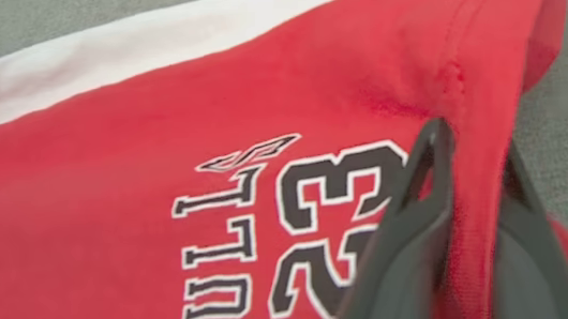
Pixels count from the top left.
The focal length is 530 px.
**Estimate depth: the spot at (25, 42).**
26.9 cm

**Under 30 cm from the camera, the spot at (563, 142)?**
yes

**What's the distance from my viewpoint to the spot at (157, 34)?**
19.6 cm

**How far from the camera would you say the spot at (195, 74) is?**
17.7 cm

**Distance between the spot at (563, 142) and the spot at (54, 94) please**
17.5 cm

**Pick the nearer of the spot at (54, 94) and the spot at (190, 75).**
the spot at (190, 75)

